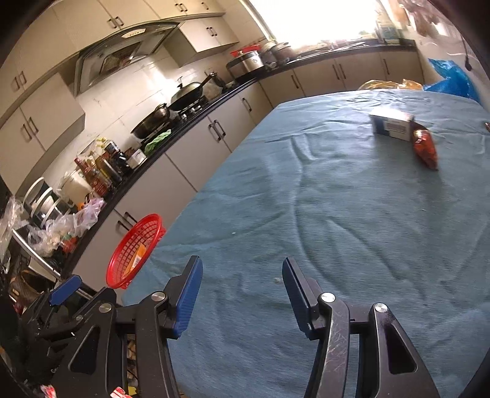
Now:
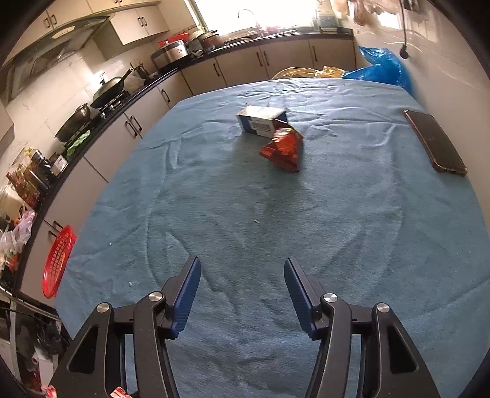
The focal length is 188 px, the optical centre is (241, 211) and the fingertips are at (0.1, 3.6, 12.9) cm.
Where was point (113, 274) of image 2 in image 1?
[243, 268]
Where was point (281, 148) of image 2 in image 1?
[428, 146]
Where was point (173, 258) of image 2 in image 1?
[344, 247]
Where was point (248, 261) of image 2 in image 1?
[426, 246]
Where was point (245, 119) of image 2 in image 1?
[379, 119]
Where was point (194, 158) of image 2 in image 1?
[332, 151]
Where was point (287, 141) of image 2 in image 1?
[430, 141]
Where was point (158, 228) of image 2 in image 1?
[313, 215]
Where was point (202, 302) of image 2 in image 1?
[386, 292]
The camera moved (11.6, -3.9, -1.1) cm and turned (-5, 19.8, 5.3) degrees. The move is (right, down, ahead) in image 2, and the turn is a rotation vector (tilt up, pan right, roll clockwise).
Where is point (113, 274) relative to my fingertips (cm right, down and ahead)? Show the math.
Match in image 1: (243, 268)
Lens distortion: too large to triangulate
Estimated depth ≈ 20.7 cm
Right of the camera ≈ -17.8 cm
Down from the camera ≈ 8.8 cm
From the fingertips = (right, down, depth) - fingertips = (-17.8, 8.8, 20.7) - (0.1, 3.6, 12.9) = (-17.9, 5.2, 7.8) cm
Would closing now pinch that exact spot? no
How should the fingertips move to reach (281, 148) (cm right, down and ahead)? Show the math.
Match in image 1: (428, 146)
Lens distortion: too large to triangulate
Estimated depth ≈ 20.0 cm
Right of the camera ≈ 4.5 cm
Down from the camera ≈ -7.0 cm
From the fingertips = (right, down, depth) - fingertips = (4.5, -7.0, 20.0) - (0.1, 3.6, 12.9) = (4.4, -10.6, 7.1) cm
Would closing now pinch that exact spot? no
